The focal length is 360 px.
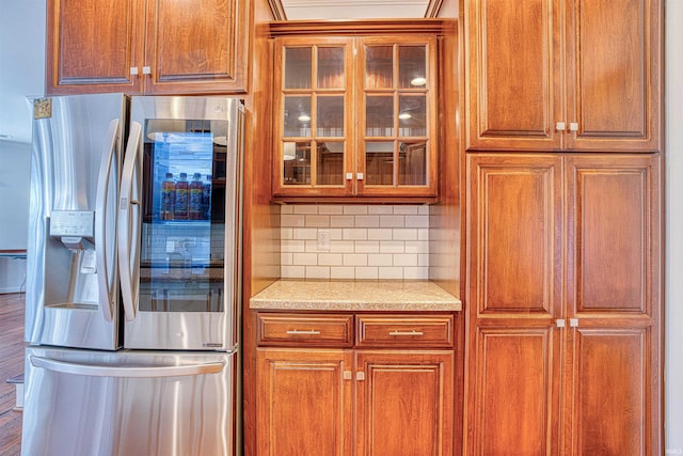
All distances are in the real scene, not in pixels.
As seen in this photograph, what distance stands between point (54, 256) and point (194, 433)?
96 centimetres

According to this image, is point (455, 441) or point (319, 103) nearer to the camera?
point (455, 441)

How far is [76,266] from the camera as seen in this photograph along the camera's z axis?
155 centimetres

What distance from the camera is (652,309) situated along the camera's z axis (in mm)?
1557

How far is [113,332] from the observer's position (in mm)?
1484

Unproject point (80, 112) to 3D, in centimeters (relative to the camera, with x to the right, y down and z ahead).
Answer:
(-111, -49, 152)

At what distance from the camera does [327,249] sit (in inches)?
88.4

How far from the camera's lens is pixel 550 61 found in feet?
5.19

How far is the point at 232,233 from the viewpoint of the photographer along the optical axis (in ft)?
4.92

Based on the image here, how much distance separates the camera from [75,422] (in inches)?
58.8

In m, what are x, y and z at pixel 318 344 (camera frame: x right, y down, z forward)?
(-0.10, 0.52, 1.58)

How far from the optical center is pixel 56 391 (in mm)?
1508

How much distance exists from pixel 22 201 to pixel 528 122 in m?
9.13

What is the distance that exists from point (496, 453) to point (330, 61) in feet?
6.72

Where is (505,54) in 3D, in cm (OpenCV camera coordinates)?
(73, -77, 159)

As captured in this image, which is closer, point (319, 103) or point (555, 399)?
point (555, 399)

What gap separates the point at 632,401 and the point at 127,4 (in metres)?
2.85

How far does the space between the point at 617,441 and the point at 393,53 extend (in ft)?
6.89

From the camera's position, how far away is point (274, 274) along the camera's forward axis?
2.10 metres

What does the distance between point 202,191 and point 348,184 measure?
743 mm
